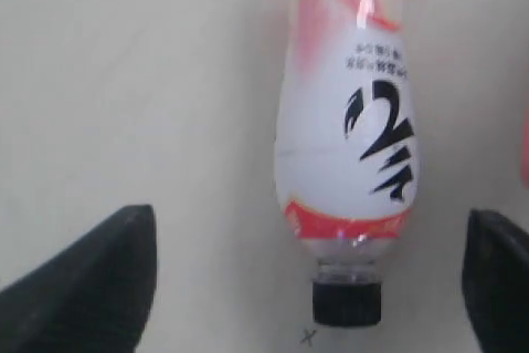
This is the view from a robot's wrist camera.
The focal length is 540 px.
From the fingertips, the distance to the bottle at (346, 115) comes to 0.11 m.
